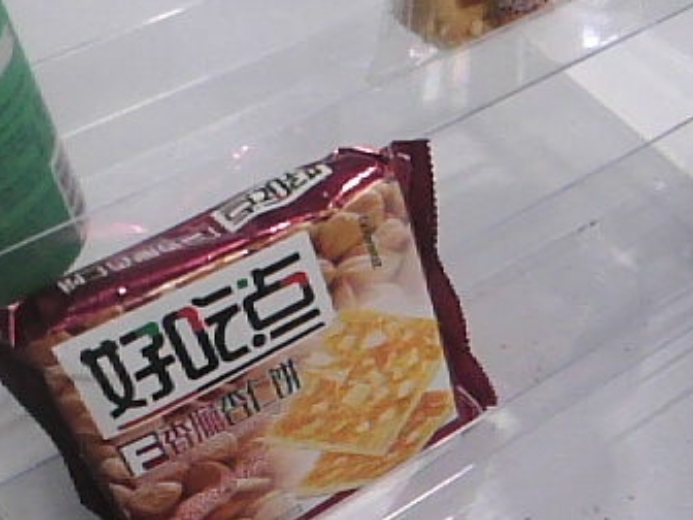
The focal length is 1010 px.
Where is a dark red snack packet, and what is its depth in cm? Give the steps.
Pixel: (236, 370)
Endpoints: (64, 457), (447, 276)
Apparent size = sqrt((447 - 64)^2 + (457 - 276)^2) = 424 px
Actual size: about 13.7 cm
Distance = focal length * actual size / apparent size = 1010 * 13.7 / 424 = 32.6 cm
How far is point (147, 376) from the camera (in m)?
0.30
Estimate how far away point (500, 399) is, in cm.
42.1
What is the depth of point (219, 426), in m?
0.32
